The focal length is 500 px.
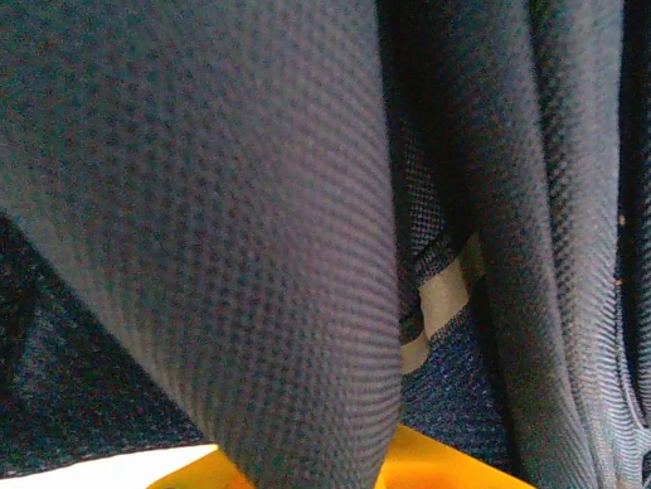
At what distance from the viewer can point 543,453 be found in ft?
0.30

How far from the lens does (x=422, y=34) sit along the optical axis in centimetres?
6.2

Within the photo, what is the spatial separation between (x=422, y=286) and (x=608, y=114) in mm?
36

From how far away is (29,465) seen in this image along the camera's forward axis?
75 millimetres

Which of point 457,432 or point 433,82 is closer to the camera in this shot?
point 433,82

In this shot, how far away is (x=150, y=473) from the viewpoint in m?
0.15

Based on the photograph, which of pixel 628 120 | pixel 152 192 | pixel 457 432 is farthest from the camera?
pixel 457 432

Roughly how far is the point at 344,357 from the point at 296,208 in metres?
0.02

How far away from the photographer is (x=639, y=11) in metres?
0.06

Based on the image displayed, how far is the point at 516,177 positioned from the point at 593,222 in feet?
0.05

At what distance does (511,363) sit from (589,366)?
1.3cm

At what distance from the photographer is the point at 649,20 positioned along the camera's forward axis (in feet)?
0.20

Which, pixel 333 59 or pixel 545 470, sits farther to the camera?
pixel 545 470

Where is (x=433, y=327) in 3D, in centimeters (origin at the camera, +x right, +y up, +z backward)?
(1.8, -1.4, -8.4)

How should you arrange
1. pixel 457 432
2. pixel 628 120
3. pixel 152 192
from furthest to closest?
pixel 457 432, pixel 628 120, pixel 152 192

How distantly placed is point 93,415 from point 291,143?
0.06 metres

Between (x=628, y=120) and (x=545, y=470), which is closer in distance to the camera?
(x=628, y=120)

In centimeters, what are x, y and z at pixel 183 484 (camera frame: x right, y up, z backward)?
(-1.9, -3.2, -6.5)

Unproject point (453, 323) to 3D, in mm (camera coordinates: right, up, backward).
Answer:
(22, -14, -85)

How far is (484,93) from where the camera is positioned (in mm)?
62

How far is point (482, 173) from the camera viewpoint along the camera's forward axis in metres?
0.07

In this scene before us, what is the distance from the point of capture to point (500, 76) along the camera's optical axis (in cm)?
6.0
